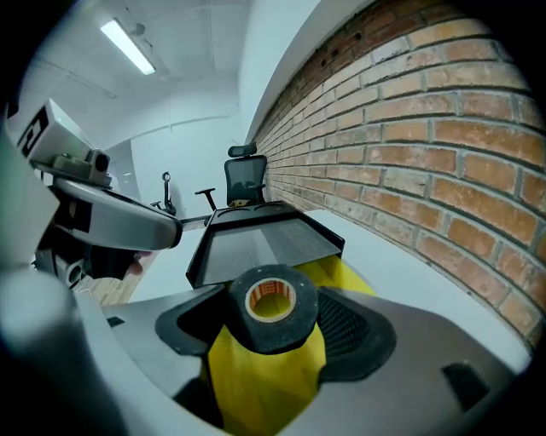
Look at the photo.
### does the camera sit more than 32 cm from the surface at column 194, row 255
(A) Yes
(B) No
B

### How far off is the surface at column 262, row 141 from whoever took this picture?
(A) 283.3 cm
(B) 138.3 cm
B

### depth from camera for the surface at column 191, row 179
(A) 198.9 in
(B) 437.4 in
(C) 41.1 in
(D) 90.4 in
D

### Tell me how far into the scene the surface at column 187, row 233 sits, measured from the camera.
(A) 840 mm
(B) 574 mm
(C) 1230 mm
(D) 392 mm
D

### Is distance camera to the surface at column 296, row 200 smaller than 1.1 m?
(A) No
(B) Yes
B

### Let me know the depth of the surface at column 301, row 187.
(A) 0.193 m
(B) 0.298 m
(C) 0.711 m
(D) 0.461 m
C

